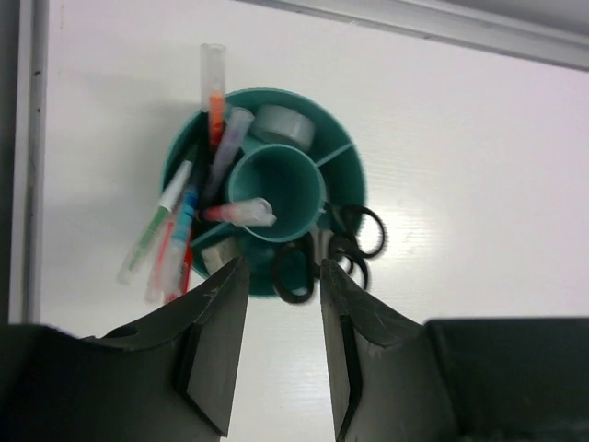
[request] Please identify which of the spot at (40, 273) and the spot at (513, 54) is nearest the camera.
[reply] spot at (40, 273)
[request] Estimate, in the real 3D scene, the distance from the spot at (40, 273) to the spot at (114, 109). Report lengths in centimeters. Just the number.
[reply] 15
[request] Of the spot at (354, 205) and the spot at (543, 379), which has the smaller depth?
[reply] spot at (543, 379)
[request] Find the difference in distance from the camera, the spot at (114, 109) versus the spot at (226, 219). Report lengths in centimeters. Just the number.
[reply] 9
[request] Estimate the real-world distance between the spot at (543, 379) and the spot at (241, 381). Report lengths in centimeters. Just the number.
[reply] 36
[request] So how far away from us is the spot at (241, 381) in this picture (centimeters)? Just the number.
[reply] 35
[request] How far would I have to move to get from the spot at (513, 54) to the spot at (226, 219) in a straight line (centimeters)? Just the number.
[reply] 42
